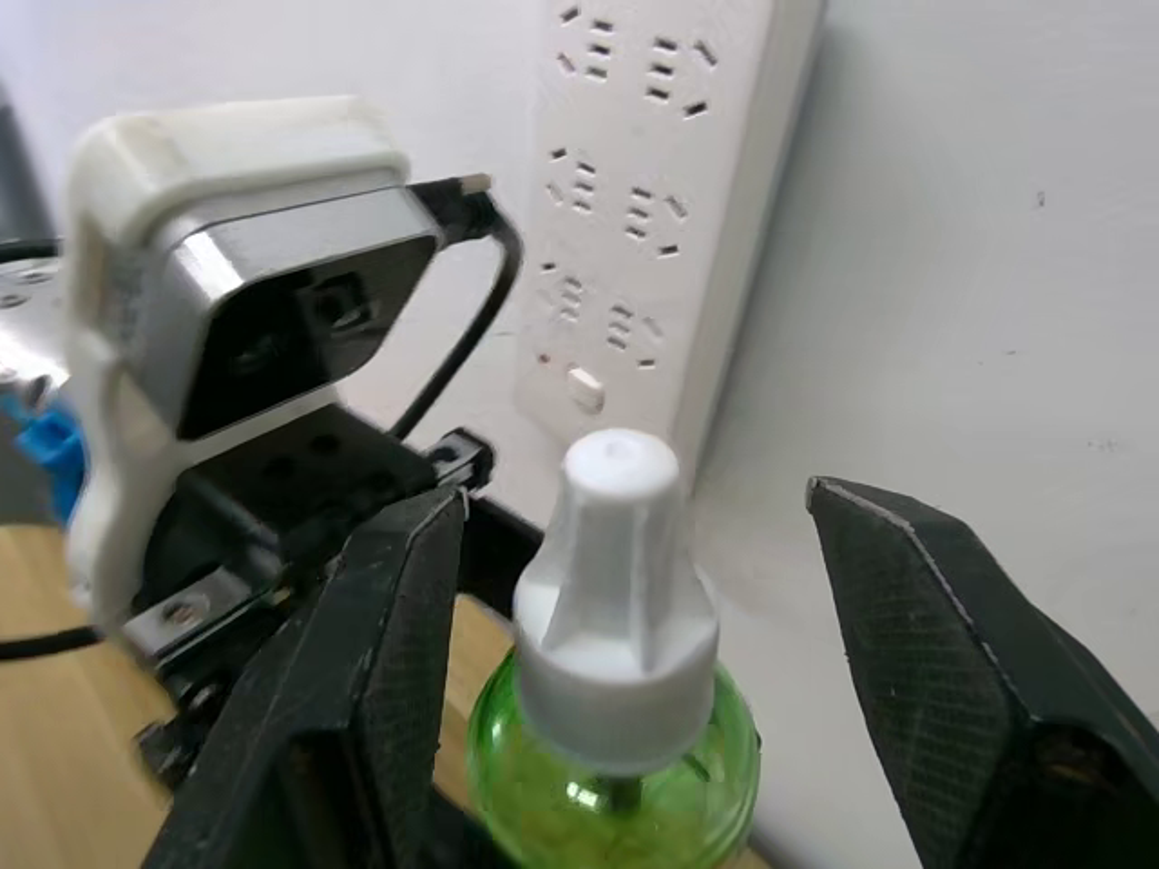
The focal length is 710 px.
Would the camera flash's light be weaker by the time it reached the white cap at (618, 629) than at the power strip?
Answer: no
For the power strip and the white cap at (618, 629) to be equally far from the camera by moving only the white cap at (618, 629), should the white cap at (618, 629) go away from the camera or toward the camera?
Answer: away from the camera
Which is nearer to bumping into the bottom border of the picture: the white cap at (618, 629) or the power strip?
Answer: the white cap
